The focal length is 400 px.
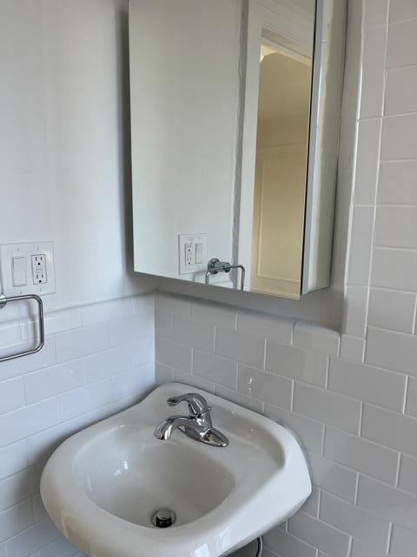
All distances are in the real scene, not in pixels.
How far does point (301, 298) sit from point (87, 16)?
0.91 m

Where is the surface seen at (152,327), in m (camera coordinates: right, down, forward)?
(-0.19, 0.17, 1.37)

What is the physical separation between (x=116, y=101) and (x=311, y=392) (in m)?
0.95

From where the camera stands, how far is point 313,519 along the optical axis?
40.5 inches

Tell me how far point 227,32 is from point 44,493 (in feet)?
3.87

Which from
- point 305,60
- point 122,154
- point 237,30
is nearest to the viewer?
point 305,60

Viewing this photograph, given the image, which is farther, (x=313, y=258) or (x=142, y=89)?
(x=142, y=89)

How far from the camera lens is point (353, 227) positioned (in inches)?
34.9

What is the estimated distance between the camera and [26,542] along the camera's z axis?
3.60 ft

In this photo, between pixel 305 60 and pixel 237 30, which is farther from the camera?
pixel 237 30

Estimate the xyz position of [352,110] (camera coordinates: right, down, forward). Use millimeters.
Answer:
(306, -356, 863)

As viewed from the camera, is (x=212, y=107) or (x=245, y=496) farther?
(x=212, y=107)

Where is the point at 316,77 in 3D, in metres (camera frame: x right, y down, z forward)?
(0.22, -0.41, 0.82)

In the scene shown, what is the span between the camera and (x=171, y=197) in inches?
46.2

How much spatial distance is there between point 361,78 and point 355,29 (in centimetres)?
10

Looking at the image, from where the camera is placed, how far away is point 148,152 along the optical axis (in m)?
1.17

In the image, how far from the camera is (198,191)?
3.70 ft

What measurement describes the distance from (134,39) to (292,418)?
1.10 m

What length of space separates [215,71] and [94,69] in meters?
0.33

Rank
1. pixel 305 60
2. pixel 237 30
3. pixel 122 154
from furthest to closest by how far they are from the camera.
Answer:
1. pixel 122 154
2. pixel 237 30
3. pixel 305 60

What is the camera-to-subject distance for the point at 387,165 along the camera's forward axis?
0.83m

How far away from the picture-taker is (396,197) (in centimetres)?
82

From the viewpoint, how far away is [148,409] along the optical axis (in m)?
1.26
